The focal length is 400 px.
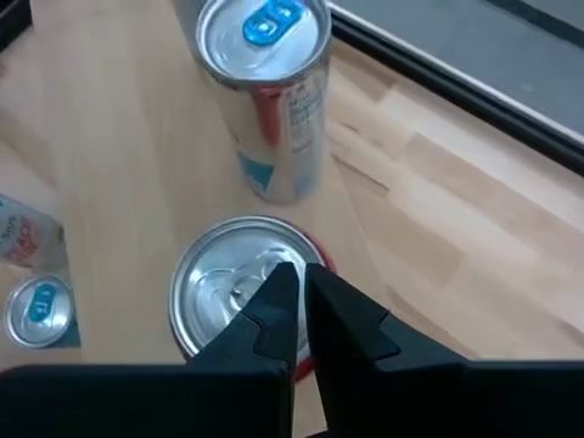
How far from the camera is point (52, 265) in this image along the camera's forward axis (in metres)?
0.400

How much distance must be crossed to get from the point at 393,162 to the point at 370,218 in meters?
0.069

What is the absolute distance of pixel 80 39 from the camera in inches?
12.69

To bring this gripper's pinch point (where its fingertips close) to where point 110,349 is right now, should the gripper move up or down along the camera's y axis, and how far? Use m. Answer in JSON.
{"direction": "down", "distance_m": 0.066}

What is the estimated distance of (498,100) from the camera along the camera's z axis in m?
0.435

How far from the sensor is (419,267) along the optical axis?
39.9 cm

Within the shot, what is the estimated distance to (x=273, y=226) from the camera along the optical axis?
141mm

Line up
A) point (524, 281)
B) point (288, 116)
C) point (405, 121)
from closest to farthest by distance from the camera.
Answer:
point (288, 116), point (524, 281), point (405, 121)

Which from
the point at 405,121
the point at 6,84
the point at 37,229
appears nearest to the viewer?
the point at 37,229

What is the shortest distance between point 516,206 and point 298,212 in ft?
0.872

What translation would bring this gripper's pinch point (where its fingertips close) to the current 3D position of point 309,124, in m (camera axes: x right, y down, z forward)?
(0.003, -0.061, 0.074)

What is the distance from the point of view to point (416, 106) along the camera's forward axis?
451 mm

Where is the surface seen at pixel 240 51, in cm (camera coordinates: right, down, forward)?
(-2.0, -6.3, 14.7)

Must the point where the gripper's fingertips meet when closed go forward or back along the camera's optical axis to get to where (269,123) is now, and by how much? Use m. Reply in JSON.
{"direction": "forward", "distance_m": 0.060}

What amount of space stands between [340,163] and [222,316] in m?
0.329

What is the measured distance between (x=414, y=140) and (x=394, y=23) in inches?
50.92

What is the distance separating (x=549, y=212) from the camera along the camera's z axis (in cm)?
40.8

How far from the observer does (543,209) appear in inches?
16.12

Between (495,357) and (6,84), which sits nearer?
(495,357)

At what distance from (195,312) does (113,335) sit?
152 mm

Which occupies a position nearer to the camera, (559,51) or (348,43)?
(348,43)

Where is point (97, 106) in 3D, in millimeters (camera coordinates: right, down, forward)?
(-152, -88, 301)

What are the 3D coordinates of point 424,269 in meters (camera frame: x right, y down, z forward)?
(0.129, 0.050, 0.397)

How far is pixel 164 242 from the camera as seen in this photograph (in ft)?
0.871

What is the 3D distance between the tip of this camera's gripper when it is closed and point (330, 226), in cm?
15.5

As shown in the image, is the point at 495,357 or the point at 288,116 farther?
the point at 495,357

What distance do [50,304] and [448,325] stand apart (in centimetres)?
33.9
